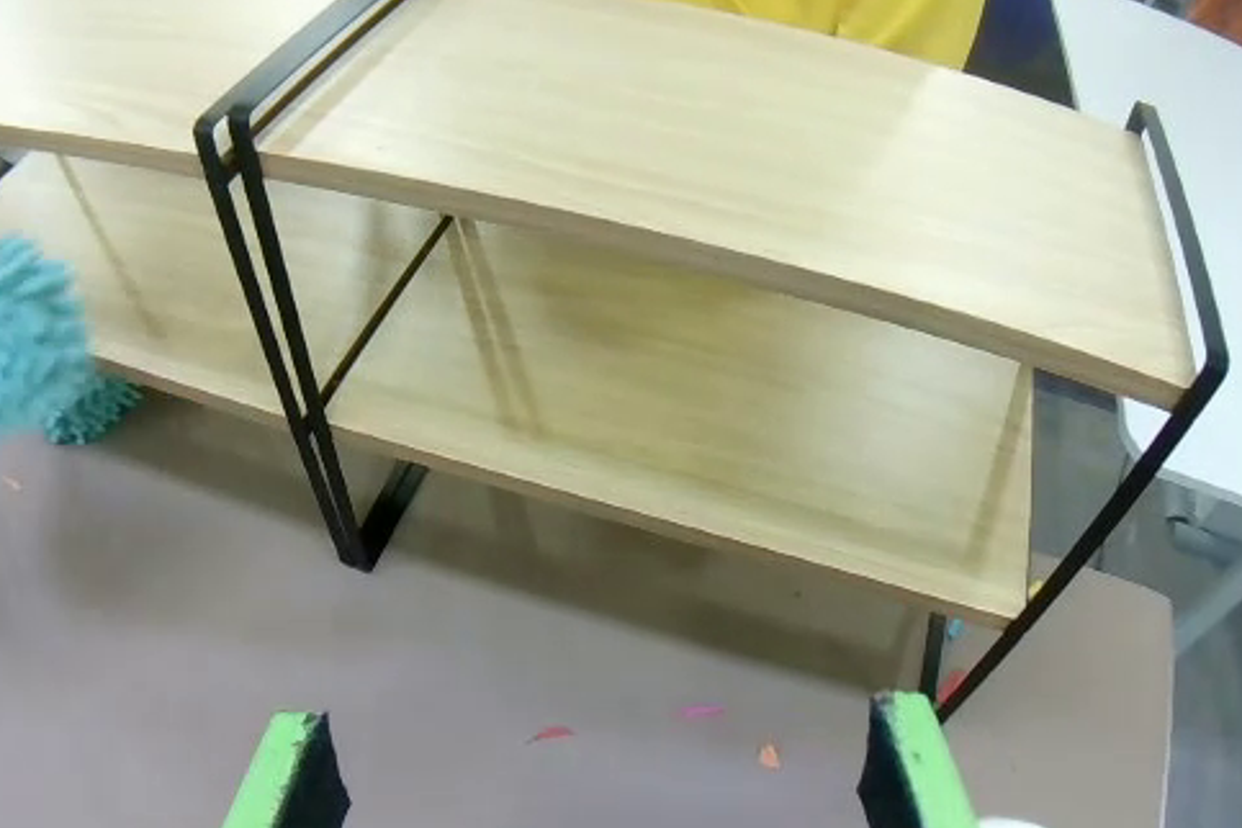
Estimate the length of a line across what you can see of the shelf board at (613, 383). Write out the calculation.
Actual size ≈ 39.5 cm
Edge pixels: (386, 320), (1030, 499)
Apparent size = √((1030 − 386)² + (499 − 320)²) = 668 px
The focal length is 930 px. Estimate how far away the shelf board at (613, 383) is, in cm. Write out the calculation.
Depth = focal length × actual size / apparent size = 930 × 39.5 / 668 = 55.0 cm
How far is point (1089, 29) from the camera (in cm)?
120.4
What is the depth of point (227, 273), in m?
0.583
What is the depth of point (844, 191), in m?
0.356
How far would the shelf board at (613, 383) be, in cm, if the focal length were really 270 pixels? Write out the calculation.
Depth = focal length × actual size / apparent size = 270 × 39.5 / 668 = 16.0 cm
